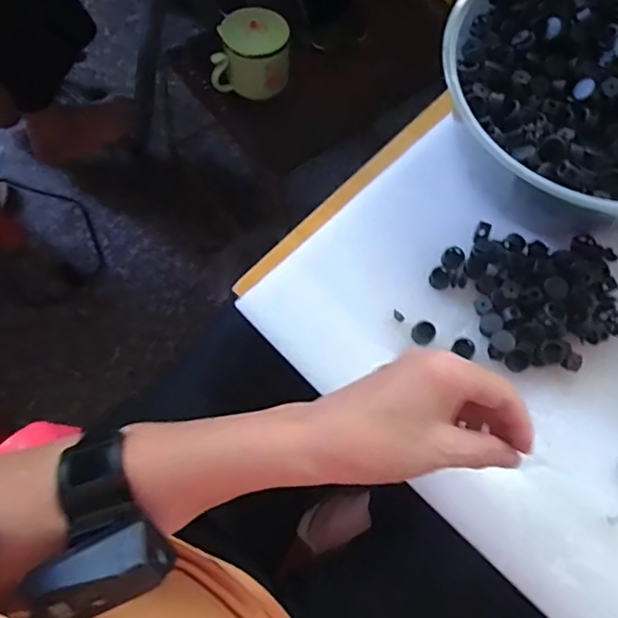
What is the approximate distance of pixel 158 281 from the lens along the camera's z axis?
45.58 inches

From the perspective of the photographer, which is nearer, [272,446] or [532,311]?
[272,446]

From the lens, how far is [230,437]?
1.054 feet

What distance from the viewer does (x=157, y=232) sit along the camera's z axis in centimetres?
124.3

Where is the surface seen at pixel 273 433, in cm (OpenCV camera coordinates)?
(-2.0, 7.0, 32.2)

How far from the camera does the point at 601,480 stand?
40.0cm

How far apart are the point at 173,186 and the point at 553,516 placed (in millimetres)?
1049

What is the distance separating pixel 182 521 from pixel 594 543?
0.274m

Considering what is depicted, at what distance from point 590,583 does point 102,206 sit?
1.172 metres

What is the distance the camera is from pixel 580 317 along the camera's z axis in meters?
0.426

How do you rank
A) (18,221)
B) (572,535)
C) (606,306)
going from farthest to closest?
(18,221), (606,306), (572,535)

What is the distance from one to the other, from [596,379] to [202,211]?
0.930 metres

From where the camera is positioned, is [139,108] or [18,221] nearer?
[139,108]

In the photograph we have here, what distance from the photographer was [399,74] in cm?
80.5

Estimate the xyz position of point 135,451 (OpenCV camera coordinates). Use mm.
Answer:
(-99, 81, 327)

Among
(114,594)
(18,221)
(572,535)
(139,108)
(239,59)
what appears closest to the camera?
(114,594)

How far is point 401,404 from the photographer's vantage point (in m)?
0.313

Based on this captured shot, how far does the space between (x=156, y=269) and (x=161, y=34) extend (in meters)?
0.457

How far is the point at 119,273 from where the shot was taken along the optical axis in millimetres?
1163

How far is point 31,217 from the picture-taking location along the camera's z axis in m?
1.279

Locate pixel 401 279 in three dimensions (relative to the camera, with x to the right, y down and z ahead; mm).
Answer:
(76, -24, 453)

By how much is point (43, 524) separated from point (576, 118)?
45.3 cm
